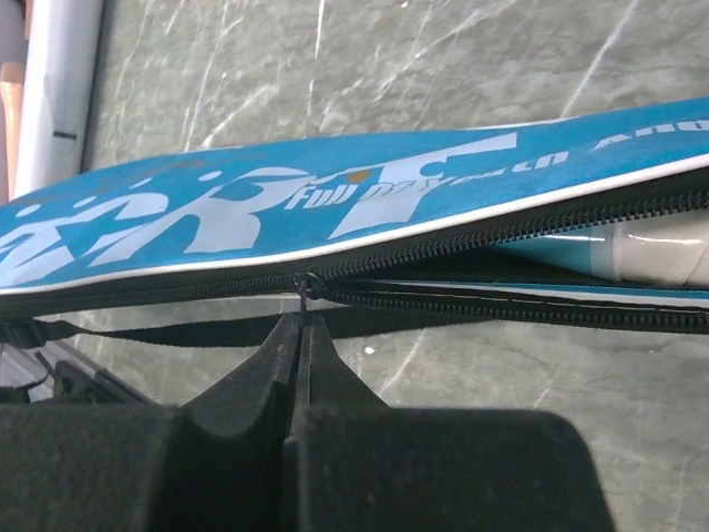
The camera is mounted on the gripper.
I want to know how far the spot at (698,59) is from the camera.
0.23 metres
Which is nearer in depth, the spot at (214,279) or the spot at (268,52)?
The spot at (214,279)
How far back from the lens is the spot at (473,435)?
0.03 metres
Distance of the spot at (284,265) from the lens?
0.14 metres
Which one's nearer, the spot at (327,82) or the spot at (661,368)?
The spot at (661,368)
